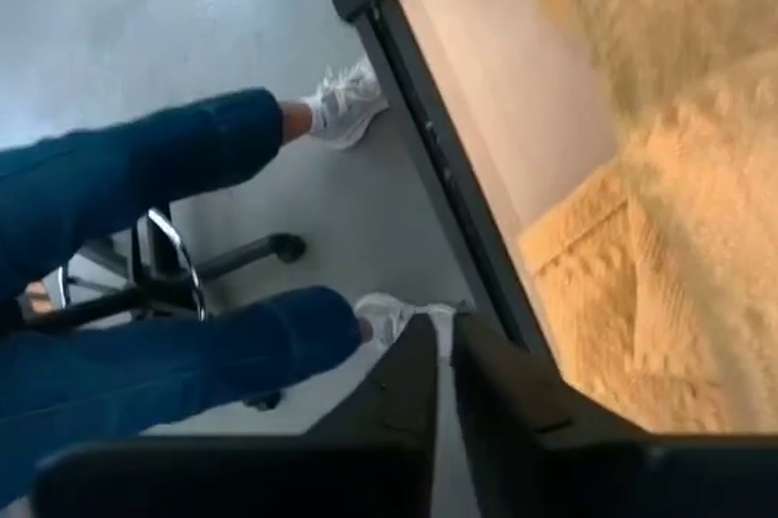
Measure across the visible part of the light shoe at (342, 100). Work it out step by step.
Actual size ≈ 11.8 cm
Edge pixels: (321, 82), (369, 122)
Size in pixels = √((369 − 321)² + (122 − 82)²) = 62 px
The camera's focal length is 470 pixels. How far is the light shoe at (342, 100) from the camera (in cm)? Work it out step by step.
Depth = focal length × actual size ÷ size in pixels = 470 × 11.8 ÷ 62 = 89.5 cm
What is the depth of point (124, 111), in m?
1.157
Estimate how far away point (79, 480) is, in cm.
3.4
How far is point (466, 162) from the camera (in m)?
0.175
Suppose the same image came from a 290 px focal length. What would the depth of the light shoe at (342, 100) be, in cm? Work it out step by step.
Depth = focal length × actual size ÷ size in pixels = 290 × 11.8 ÷ 62 = 55.2 cm
